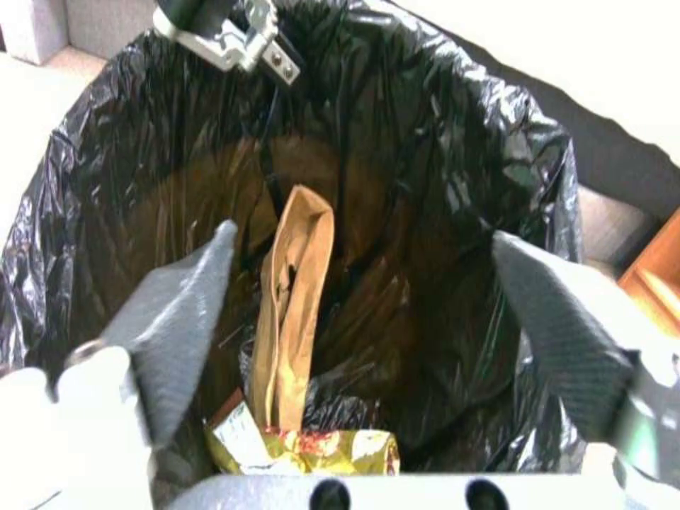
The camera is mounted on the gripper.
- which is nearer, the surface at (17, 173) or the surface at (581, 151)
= surface at (17, 173)
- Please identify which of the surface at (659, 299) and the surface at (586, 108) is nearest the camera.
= surface at (586, 108)
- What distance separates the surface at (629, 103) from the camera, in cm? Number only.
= 76.0
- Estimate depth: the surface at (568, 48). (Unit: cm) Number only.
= 69.1
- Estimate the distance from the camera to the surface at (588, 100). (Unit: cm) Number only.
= 75.2
